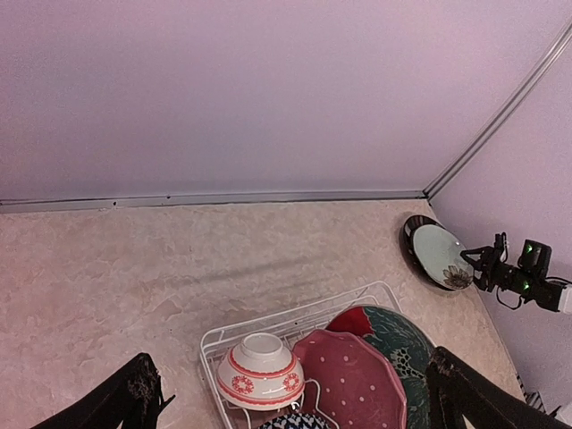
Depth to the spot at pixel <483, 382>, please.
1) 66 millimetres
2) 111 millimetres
1) 66 millimetres
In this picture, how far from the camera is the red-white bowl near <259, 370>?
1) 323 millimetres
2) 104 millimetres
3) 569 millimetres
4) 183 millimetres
1) 323 millimetres
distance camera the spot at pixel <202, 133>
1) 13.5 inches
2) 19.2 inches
2) 19.2 inches
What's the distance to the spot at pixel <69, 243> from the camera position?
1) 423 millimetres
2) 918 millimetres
1) 423 millimetres
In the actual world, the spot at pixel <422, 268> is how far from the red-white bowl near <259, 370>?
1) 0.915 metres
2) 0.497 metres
2) 0.497 metres
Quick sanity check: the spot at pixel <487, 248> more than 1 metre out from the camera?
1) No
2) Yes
1) No
